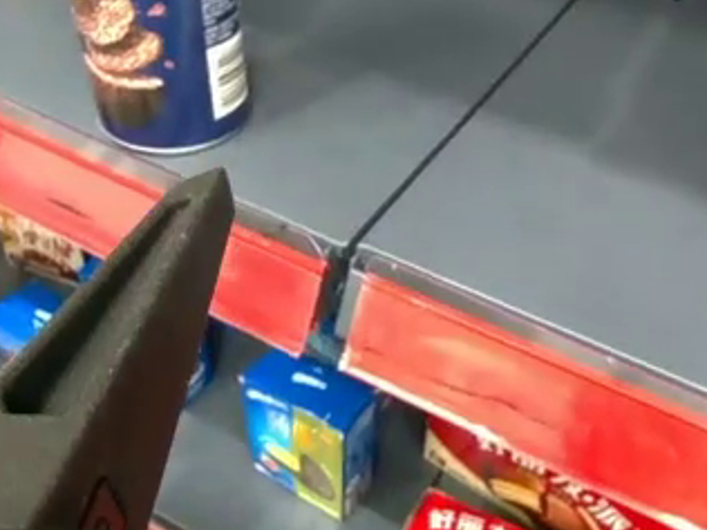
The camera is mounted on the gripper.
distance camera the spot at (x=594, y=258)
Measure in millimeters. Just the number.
264
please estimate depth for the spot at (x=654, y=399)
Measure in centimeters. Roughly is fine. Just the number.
23
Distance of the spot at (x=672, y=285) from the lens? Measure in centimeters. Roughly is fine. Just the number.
25
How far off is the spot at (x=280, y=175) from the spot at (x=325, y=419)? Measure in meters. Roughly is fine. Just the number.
0.27
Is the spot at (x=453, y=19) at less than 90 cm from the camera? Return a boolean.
True
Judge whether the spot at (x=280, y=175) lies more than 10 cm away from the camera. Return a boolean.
True
